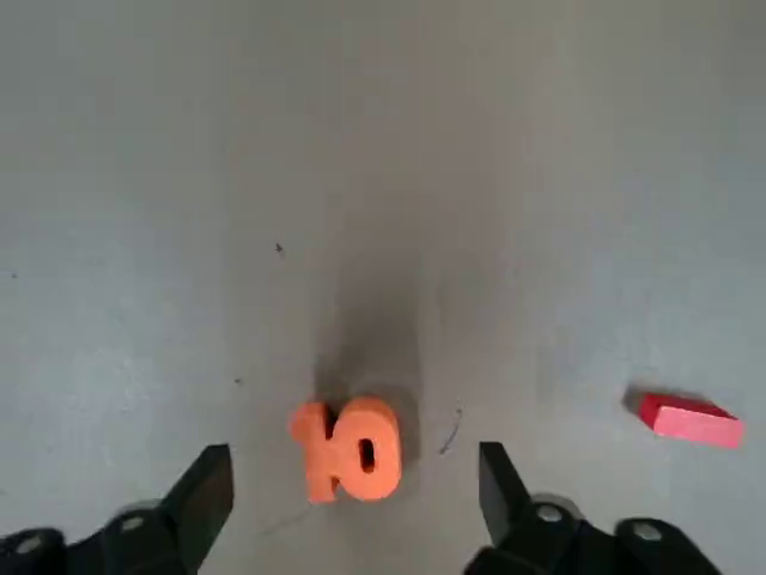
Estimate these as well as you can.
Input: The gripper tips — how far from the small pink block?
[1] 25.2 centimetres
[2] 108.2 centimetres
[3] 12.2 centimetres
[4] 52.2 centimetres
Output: 3
